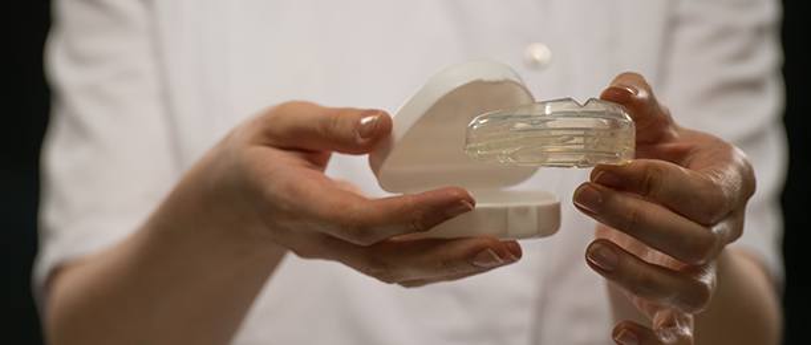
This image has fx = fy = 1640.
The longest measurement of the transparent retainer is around 62 mm.
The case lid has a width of 71 mm.
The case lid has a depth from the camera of 667 mm.
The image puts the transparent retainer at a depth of 606 mm.
